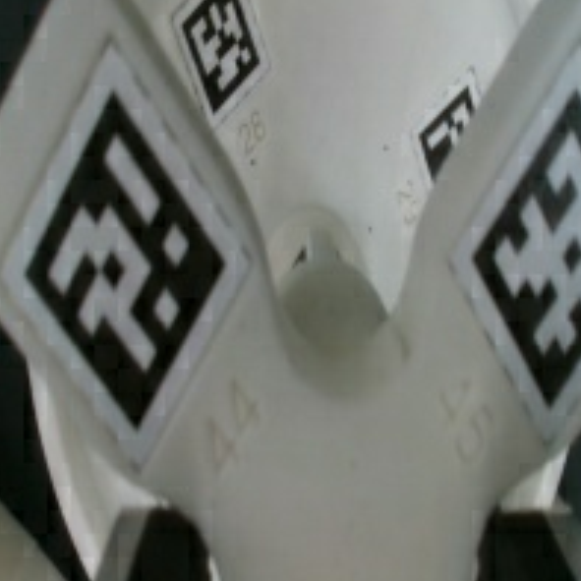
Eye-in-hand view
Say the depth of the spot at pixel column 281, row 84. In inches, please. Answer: 6.5 inches from the camera.
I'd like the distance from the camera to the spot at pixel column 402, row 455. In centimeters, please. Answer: The spot at pixel column 402, row 455 sits about 6.9 centimeters away.
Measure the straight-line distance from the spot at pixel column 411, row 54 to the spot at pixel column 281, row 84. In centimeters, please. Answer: It's about 4.7 centimeters.
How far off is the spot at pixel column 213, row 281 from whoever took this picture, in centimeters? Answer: Its depth is about 6.3 centimeters.
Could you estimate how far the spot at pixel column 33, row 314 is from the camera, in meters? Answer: Maybe 0.062 meters.
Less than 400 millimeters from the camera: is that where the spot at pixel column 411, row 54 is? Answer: yep
